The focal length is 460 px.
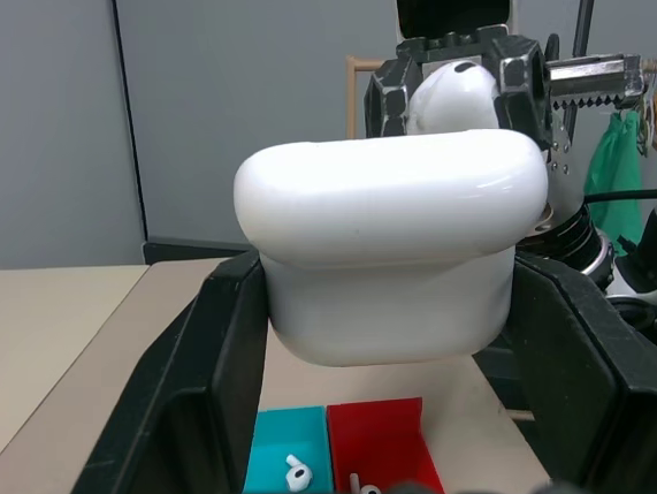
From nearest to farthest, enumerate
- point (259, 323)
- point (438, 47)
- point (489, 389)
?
point (259, 323)
point (438, 47)
point (489, 389)

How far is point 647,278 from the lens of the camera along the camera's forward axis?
1.040 feet

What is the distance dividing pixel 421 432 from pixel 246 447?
0.30 m

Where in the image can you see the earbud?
[451,93]

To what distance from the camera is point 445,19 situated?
162mm

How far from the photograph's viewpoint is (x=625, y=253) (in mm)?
353

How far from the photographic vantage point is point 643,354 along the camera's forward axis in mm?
61

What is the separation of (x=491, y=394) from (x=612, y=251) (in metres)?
0.15

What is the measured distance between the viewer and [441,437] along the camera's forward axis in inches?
13.27

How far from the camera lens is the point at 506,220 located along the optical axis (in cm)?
7.0

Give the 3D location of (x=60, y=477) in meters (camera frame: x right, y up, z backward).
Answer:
(-0.189, -0.163, -0.324)

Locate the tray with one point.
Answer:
(341, 446)

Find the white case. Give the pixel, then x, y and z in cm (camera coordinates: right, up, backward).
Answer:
[389, 247], at (1.0, 0.0, -7.3)

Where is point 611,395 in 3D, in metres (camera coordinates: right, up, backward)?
(0.038, -0.020, -0.059)

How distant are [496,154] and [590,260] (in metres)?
0.27

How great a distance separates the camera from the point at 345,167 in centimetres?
7.2

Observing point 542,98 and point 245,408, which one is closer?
point 245,408

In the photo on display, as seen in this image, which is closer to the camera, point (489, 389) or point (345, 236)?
point (345, 236)

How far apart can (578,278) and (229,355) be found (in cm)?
6.0

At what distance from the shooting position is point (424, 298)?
8.6cm
